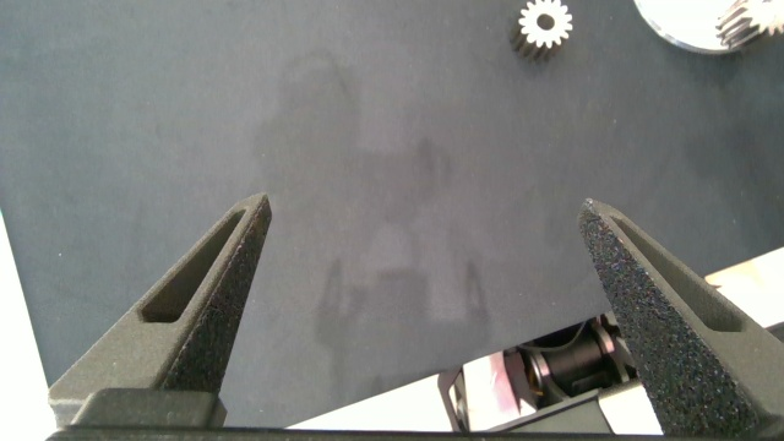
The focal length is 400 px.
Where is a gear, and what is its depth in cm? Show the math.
Pixel: (543, 28)
Opposite edges: (518, 20), (567, 37)
Span in the image = √((567 - 518)² + (37 - 20)²) = 52 px
Physical span ≈ 4.1 cm
Distance from the camera = focal length · physical span / span in the image = 400 · 4.1 / 52 = 31.5 cm
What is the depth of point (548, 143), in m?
0.334
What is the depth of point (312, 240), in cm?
32.4
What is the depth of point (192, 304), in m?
0.080
